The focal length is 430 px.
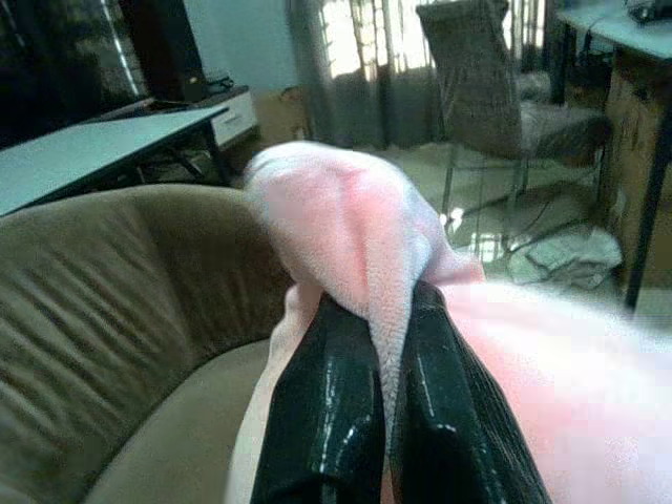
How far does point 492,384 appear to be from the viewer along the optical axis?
64 mm

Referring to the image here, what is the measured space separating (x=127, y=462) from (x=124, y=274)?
0.289 meters

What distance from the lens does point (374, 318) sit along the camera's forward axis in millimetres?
70

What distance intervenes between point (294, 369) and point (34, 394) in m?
0.659

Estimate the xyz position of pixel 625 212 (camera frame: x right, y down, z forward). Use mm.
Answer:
(865, -120, 1285)

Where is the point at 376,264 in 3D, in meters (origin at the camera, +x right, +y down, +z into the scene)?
(0.007, 0.002, 0.075)

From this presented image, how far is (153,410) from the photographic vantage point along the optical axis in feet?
2.348

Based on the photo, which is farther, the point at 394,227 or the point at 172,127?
the point at 172,127

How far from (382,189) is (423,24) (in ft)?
5.218

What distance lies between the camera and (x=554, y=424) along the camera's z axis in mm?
87

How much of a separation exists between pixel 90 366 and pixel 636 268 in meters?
1.255

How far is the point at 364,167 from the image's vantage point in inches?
3.39

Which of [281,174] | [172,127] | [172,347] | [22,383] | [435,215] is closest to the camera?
[281,174]

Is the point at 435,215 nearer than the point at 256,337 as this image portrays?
Yes

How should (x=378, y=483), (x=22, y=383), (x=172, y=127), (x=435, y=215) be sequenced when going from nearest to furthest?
1. (x=378, y=483)
2. (x=435, y=215)
3. (x=22, y=383)
4. (x=172, y=127)

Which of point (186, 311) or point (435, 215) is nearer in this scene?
point (435, 215)

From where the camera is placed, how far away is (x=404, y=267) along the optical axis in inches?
2.94

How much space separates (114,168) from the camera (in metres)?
0.929

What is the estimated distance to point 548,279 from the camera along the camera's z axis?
1.382 metres

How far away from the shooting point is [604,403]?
0.093 meters

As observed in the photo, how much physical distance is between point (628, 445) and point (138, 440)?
74.8cm

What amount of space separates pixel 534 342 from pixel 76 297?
27.73 inches

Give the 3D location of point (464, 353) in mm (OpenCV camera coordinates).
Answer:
(20, 16, 66)
